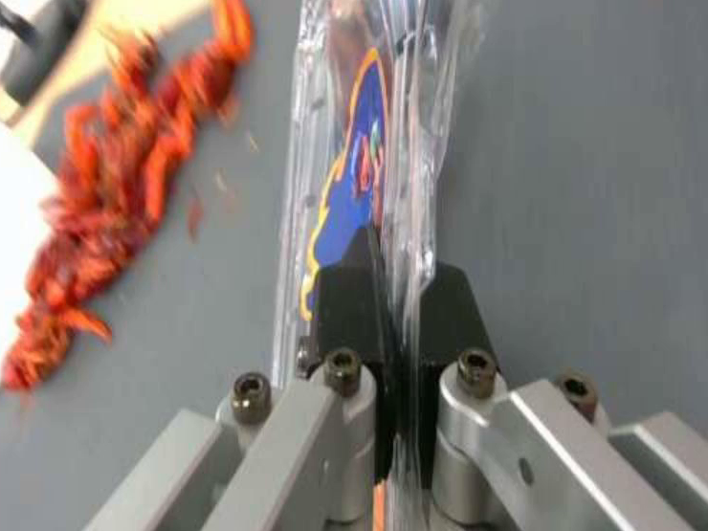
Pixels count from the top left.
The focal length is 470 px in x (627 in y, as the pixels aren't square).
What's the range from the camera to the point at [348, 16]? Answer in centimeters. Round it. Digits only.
15
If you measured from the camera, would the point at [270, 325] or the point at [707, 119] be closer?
point at [707, 119]
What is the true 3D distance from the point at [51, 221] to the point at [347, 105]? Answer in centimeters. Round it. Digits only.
31
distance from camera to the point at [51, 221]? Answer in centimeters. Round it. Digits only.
36
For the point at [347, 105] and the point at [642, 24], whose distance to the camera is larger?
point at [642, 24]
